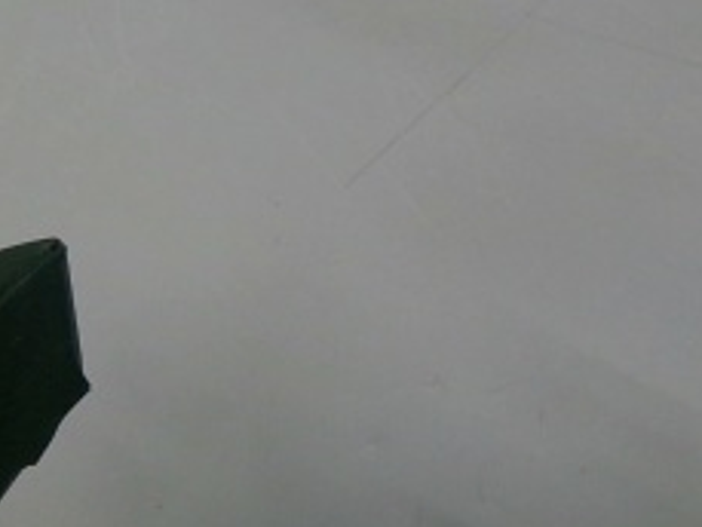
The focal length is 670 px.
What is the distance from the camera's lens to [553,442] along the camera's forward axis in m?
0.138

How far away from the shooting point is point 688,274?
17.2 cm

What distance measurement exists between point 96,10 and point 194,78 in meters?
0.068

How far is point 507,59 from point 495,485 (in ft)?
0.553

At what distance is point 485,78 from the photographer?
23.6 centimetres

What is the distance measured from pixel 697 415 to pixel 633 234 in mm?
56

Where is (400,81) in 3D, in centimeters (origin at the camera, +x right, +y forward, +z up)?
(1.7, 23.2, 6.4)

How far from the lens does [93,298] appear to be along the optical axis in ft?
0.524

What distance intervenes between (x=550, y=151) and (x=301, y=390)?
0.114 metres

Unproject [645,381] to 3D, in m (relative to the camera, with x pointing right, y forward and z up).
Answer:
(0.065, 0.149, -0.026)

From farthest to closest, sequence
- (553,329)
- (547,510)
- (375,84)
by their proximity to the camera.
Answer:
(375,84)
(553,329)
(547,510)

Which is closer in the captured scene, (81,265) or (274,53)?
(81,265)

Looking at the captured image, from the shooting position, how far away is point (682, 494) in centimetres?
13.1

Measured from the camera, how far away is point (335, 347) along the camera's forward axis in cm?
15.2

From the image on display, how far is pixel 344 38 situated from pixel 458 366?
0.501ft

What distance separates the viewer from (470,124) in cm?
21.6

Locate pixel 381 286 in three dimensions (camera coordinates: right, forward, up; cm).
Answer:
(0.8, 16.6, -0.6)

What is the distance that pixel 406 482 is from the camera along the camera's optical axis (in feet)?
0.429

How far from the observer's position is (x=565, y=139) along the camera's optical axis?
0.212 metres

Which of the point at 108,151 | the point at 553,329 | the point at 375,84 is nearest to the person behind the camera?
the point at 553,329

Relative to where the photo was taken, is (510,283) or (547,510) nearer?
(547,510)

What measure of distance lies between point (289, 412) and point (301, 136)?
98mm

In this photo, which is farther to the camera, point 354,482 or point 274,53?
point 274,53
